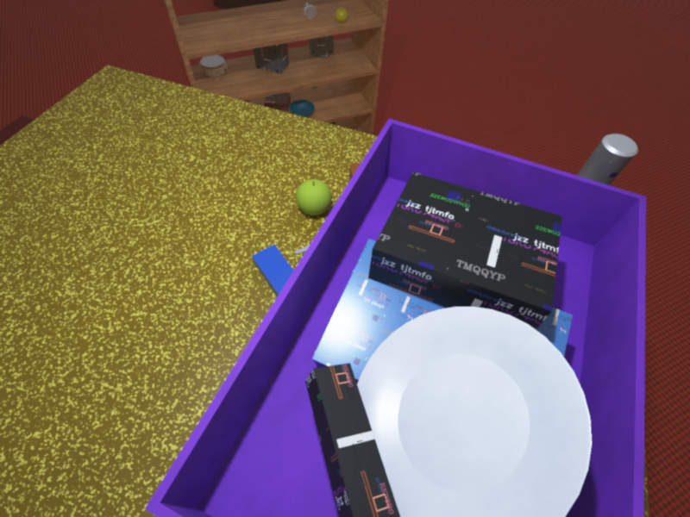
1. Identify whichever of the block at [272, 268] and the plate at [477, 417] lies farther from the camera.
block
2. The box at [469, 250] — depth? Measure in cm. Just the number.
48.1
3. need distance the block at [272, 268] to the surface at [435, 189]
Measure in cm. Just the number.
26.5
4. The surface at [435, 189] and the surface at [441, 357]: which is further from the camera?
surface at [435, 189]
5. Work out how far the surface at [333, 416] is from the camera's viewpoint. Measure in cm. Just the number.
38.7
6. Tell me how far into the scene the surface at [489, 183] sits, measured from the camera. Measure in cm. Just the number.
65.7
7. i need the depth for the surface at [491, 70]
Measure in cm. Just the number.
232.7
